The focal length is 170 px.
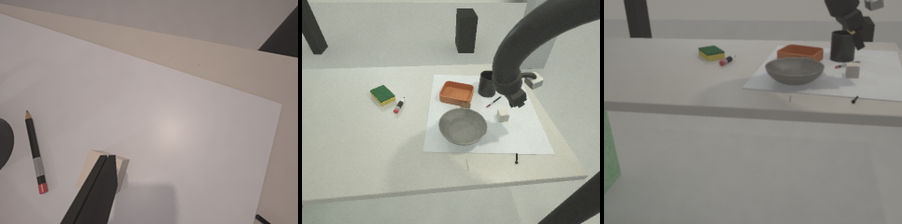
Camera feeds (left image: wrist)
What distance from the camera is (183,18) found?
3.565 ft

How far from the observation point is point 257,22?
1033 millimetres

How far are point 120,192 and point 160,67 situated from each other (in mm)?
151

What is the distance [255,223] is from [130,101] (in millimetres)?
179

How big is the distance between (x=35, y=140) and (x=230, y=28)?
1.194m

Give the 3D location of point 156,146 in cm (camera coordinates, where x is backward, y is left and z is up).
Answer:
(-18.6, -0.9, -3.8)

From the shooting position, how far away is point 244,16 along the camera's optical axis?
41.45 inches

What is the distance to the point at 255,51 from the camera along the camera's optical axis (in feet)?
0.678

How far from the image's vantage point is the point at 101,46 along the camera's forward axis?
0.225 metres

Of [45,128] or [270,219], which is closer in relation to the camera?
[270,219]

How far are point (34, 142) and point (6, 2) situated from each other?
1.657m

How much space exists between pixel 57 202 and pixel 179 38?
0.793 feet

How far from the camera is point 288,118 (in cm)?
18.4

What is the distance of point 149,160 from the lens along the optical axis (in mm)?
182

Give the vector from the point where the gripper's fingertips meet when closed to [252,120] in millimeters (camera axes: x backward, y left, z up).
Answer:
(-83, -138, 26)

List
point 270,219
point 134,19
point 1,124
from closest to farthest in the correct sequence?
point 270,219 < point 1,124 < point 134,19

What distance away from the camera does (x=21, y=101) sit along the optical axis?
0.214 m

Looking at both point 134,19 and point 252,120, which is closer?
point 252,120

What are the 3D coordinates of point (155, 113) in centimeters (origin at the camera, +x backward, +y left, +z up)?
(-19.5, -0.8, -0.1)

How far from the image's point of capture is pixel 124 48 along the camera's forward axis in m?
0.224

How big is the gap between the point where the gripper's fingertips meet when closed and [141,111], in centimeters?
10.3

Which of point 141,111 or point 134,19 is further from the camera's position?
point 134,19

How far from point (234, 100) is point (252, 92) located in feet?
0.080

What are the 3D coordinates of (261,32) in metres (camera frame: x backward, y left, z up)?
(-1.013, -0.683, 0.478)

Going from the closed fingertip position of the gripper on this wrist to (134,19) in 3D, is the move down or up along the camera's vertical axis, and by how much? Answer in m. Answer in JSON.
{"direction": "up", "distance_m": 0.653}

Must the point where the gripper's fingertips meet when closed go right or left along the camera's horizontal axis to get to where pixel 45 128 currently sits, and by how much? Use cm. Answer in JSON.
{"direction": "left", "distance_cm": 10.2}

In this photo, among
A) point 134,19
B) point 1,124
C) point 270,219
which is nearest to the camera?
point 270,219
